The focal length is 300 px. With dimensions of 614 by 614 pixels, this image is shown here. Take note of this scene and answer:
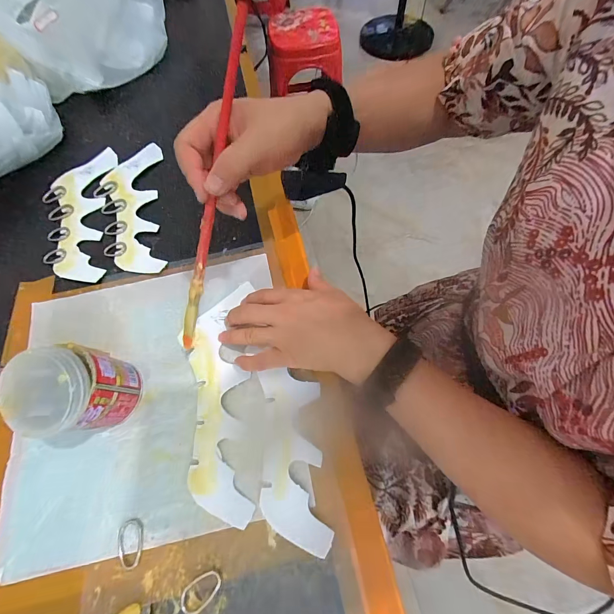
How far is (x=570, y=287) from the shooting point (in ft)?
0.577

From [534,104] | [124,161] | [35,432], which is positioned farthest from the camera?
[124,161]

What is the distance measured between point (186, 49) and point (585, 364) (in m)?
0.758

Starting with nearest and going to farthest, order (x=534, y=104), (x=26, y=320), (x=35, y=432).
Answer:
(x=35, y=432)
(x=534, y=104)
(x=26, y=320)

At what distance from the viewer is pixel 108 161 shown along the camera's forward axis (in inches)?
16.99

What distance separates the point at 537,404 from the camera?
0.209m

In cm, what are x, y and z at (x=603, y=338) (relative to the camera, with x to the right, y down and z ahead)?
(15.9, 1.7, 16.4)

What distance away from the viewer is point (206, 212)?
240 millimetres

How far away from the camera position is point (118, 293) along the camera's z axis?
13.59 inches

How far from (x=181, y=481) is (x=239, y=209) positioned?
0.243 m

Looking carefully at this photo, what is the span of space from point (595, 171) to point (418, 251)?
116.7 centimetres

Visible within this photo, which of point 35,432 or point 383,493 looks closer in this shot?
point 35,432

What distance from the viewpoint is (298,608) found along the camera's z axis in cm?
23.2

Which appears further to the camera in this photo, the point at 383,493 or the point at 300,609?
the point at 383,493

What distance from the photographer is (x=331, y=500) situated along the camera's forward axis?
0.856ft

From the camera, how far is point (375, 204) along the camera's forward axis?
1.212m

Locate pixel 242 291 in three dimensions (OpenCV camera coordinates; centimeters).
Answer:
(-7.3, -1.8, 33.6)

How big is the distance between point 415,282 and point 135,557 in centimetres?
125.1

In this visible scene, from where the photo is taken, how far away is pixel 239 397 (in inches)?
11.45

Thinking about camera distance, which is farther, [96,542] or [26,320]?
[26,320]

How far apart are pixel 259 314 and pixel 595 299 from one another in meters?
0.231

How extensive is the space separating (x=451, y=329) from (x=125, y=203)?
1.467 ft

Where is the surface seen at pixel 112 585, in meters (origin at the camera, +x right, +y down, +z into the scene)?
(-0.156, 0.222, 0.242)
